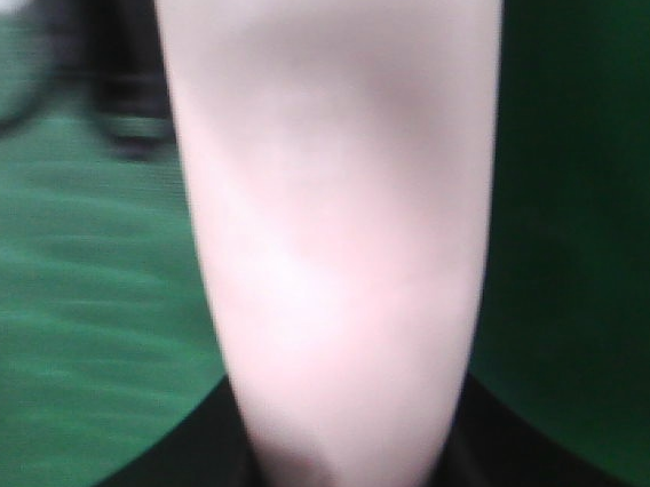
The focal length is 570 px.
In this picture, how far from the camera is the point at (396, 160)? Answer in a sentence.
In camera coordinates, the point at (396, 160) has a depth of 2.7 inches.

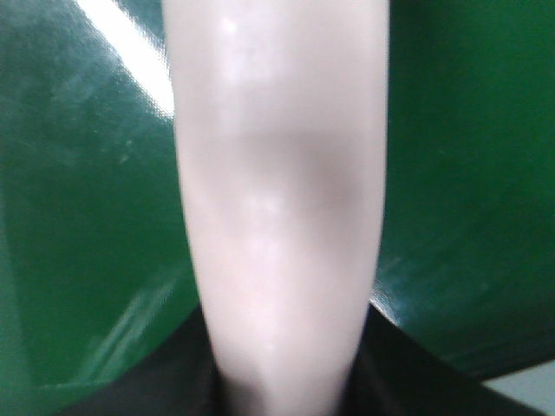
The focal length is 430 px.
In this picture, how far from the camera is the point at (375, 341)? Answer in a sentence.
In camera coordinates, the point at (375, 341) has a depth of 3.3 inches.

